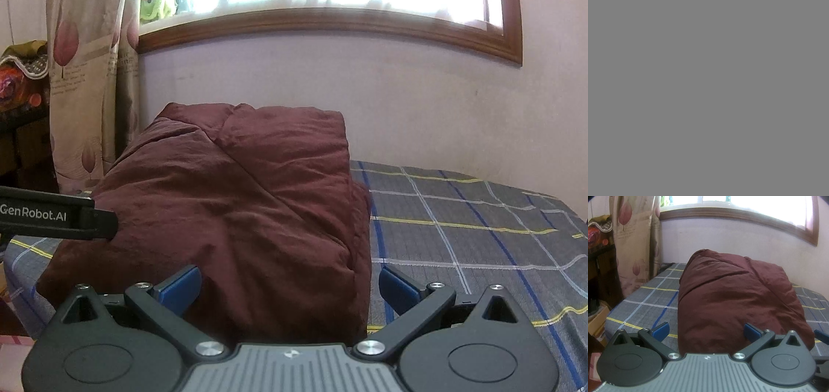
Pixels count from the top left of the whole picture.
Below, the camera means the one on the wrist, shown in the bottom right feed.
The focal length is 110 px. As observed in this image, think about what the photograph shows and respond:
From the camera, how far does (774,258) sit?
0.600 metres

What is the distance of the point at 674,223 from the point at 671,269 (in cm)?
32.9

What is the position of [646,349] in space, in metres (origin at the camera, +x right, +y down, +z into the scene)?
(-0.041, 0.035, 0.061)

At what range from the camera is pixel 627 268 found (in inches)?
26.17

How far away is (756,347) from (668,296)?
463 mm

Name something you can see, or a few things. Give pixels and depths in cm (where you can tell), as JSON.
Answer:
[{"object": "folded maroon padded jacket", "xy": [735, 298]}, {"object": "window", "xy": [753, 205]}, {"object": "grey plaid bedspread", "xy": [648, 301], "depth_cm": 44.0}]

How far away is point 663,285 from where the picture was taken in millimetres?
549

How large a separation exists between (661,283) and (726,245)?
44.7 cm

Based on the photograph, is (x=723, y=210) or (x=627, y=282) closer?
(x=723, y=210)

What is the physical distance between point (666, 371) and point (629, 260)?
0.862m

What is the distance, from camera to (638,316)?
14.36 inches

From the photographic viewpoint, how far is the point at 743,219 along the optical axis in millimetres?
524

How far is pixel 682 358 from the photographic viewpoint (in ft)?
0.198

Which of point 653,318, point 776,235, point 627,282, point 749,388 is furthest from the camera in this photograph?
point 627,282

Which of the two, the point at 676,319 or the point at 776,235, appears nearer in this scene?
the point at 676,319

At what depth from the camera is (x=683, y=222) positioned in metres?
0.595

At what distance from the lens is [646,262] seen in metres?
0.646

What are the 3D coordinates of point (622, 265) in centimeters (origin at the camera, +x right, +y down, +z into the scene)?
(-65.6, -25.1, 65.0)
